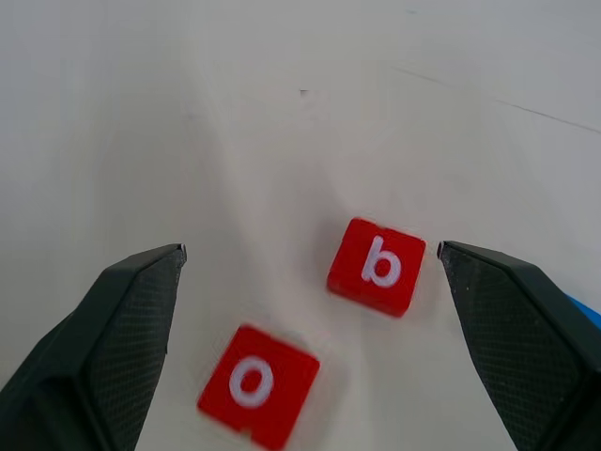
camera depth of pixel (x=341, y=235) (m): 0.154
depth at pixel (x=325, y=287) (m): 0.143
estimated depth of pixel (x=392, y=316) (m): 0.135
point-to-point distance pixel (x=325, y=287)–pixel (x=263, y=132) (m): 0.087
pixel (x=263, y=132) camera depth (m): 0.186
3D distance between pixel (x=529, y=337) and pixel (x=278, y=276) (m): 0.094
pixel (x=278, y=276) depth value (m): 0.146
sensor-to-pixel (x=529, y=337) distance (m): 0.065
